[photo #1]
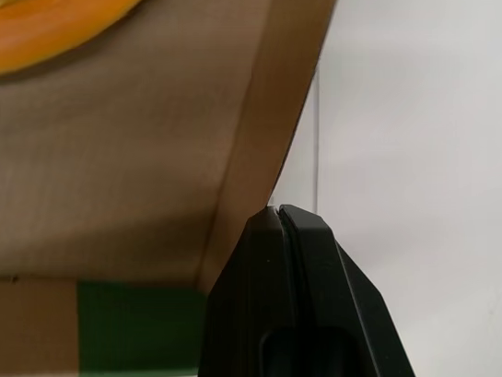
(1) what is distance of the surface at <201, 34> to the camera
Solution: The camera is 12cm from the surface at <201, 34>.
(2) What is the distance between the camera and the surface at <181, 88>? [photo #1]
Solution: Approximately 12cm.
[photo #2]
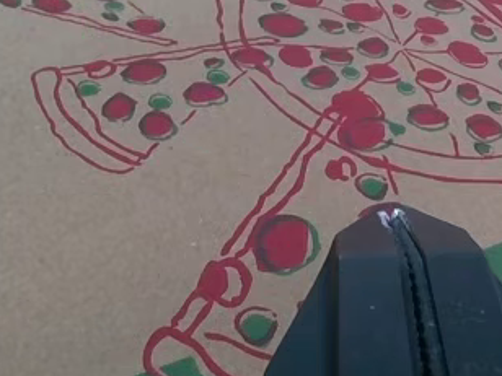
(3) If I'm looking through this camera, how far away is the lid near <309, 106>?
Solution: About 14cm from the camera.
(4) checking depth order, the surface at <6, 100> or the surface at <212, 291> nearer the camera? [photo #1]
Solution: Pretty sure it's the surface at <212, 291>.
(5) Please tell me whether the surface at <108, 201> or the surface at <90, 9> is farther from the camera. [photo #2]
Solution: The surface at <90, 9>.
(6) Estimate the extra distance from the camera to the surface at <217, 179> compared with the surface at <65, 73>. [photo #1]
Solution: About 3cm further away.
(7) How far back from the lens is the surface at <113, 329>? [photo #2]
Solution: Around 10cm.
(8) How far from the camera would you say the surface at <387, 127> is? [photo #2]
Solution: 14cm, roughly.
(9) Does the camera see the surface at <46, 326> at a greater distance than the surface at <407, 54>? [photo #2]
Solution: No
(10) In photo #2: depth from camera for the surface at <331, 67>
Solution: Maybe 15cm.
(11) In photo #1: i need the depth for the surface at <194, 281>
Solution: Looks like 14cm.
